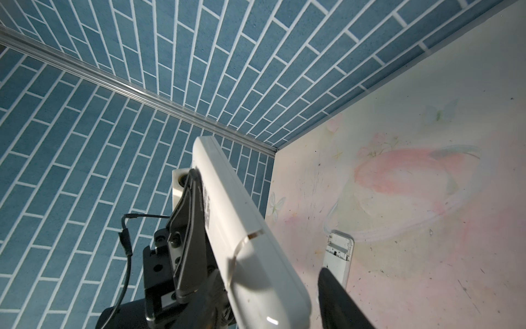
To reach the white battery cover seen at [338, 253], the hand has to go right.
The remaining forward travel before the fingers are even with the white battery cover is seven inches.
